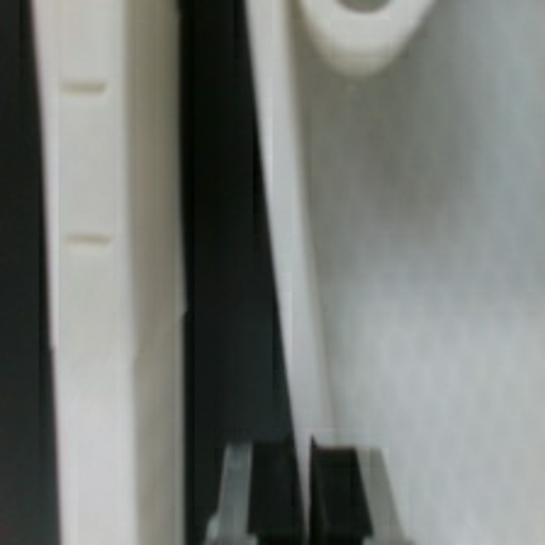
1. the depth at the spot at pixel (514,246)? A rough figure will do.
Looks like 0.10 m.
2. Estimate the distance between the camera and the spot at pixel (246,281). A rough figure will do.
The depth is 0.12 m.
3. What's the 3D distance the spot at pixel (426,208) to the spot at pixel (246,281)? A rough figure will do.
About 0.05 m, straight-line.
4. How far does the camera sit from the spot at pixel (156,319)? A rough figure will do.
0.10 m.
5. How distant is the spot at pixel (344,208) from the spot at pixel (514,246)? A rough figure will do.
I get 0.04 m.
